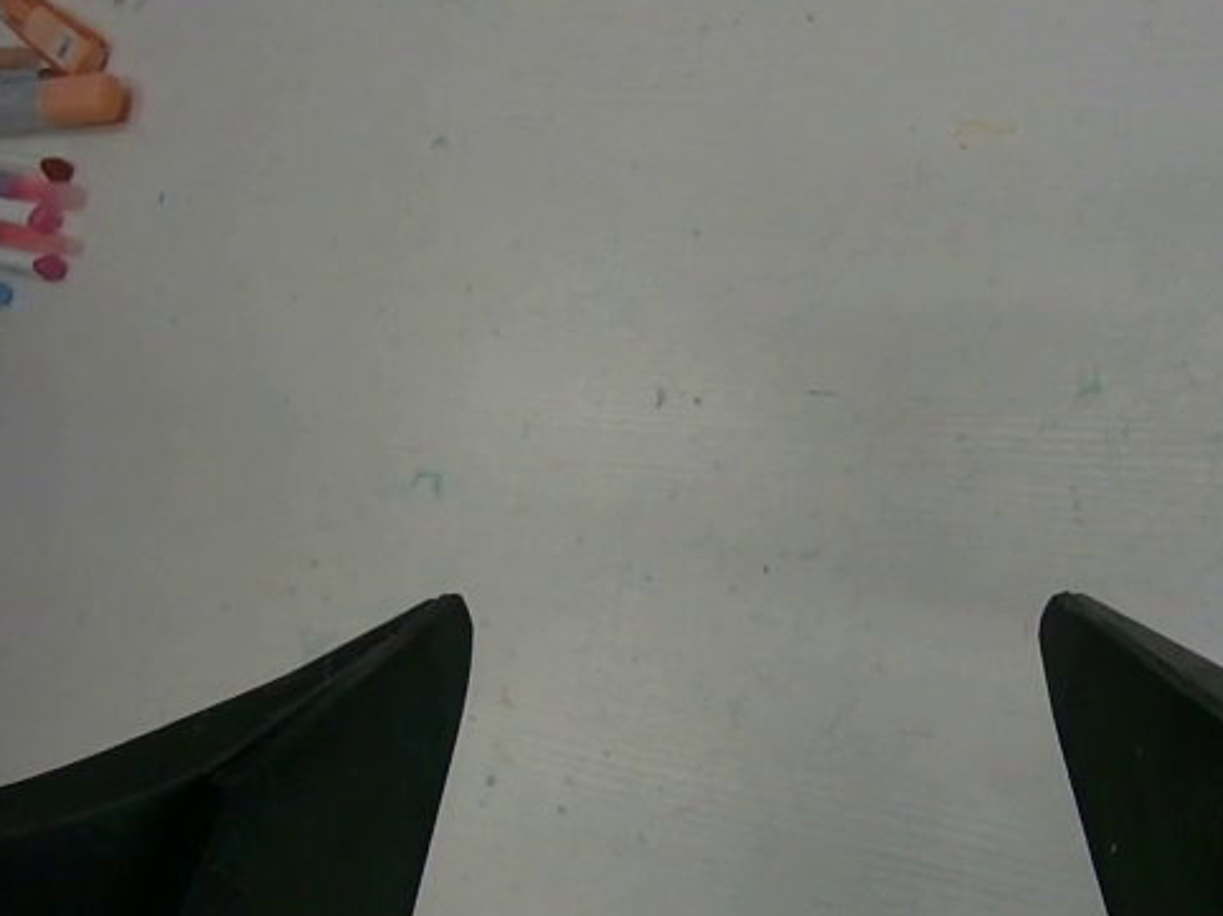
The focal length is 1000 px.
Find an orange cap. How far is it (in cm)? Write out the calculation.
Position in the image: (74, 97)
Opposite edges: (39, 100), (130, 100)
Span in the image = 130 - 39 = 91 px
Actual span ≈ 4.6 cm
Distance from the camera = focal length * actual span / span in the image = 1000 * 4.6 / 91 = 50.5 cm
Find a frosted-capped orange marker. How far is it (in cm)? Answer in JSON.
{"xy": [46, 29], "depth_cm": 49.8}
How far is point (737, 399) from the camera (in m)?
0.37
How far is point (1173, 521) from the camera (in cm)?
31.8
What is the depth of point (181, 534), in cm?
44.5
